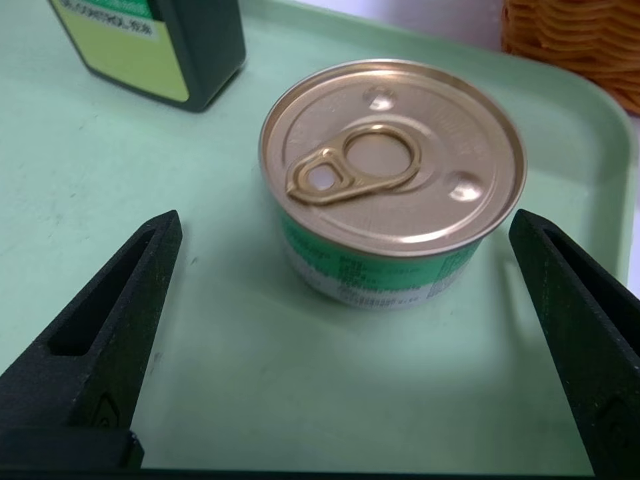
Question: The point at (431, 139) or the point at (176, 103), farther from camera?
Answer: The point at (176, 103)

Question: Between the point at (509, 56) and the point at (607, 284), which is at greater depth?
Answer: The point at (509, 56)

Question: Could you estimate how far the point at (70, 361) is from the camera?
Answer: About 75 mm

